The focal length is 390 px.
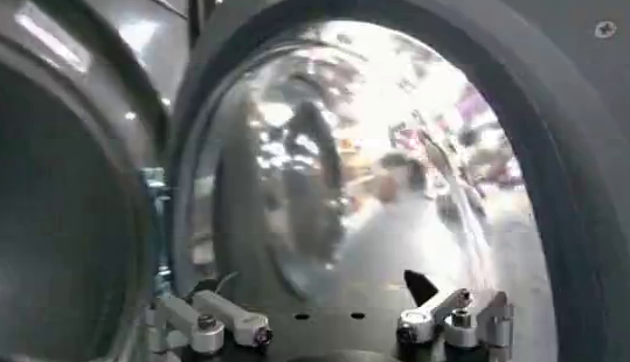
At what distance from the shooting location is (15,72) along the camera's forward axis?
35.6 centimetres

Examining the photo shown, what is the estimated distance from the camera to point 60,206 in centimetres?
42.5

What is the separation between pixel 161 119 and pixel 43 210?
0.170 meters

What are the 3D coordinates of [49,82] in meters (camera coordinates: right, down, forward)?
(-0.268, -0.099, 0.383)

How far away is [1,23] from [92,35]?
8.2cm

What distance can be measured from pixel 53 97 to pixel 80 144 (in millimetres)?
56

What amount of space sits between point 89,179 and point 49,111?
8.4 centimetres

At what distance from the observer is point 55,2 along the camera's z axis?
369 millimetres

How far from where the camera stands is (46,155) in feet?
1.327

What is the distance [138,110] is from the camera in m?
0.467

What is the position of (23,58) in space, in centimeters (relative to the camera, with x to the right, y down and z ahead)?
(-27.5, -11.5, 35.8)

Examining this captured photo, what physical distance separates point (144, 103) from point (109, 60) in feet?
0.205

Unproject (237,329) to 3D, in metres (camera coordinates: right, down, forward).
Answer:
(-0.028, 0.053, 0.136)

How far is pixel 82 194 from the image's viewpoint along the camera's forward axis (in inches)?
17.16

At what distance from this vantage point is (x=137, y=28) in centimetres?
45.7

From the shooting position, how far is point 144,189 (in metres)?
0.469

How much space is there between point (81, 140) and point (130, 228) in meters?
0.118

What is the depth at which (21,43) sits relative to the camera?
35.3cm
